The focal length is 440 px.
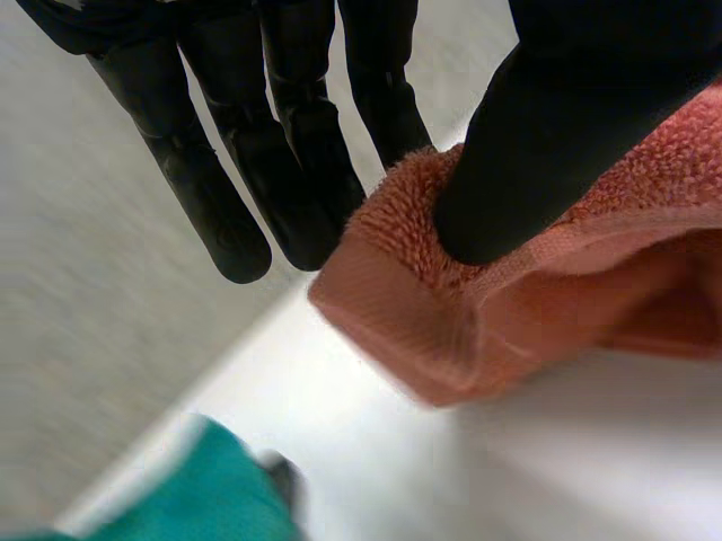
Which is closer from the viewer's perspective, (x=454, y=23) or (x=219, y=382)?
(x=219, y=382)

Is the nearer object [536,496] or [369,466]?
[536,496]

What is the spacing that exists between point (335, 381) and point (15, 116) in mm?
479

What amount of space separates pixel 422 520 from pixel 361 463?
68 mm

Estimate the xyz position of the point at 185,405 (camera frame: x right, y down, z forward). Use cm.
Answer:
(-24.0, 17.8, 59.8)

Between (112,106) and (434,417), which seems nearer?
(434,417)

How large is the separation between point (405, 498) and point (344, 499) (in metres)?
0.047

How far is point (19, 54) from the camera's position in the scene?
50.4cm

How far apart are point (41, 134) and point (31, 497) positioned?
434 millimetres

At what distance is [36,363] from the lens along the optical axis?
52.4 centimetres

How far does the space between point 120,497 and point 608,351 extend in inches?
20.78

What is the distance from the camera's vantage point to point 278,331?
0.588 metres

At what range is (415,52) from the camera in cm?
75.7

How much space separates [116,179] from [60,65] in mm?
142

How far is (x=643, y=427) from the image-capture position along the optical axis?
20.3 cm

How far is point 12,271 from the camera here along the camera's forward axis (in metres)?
0.509

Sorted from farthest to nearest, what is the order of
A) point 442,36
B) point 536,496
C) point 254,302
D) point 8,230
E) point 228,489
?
point 442,36 → point 254,302 → point 8,230 → point 228,489 → point 536,496

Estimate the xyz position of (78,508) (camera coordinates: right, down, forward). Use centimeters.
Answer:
(-35.4, 29.3, 54.8)

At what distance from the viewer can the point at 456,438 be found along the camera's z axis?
0.851 feet

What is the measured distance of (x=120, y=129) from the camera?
1.818 feet

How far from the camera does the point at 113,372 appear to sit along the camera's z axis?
1.847ft

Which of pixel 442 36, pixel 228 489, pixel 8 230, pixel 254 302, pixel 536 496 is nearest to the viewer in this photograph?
pixel 536 496

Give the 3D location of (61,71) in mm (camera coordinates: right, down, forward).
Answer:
(-358, -242, 523)
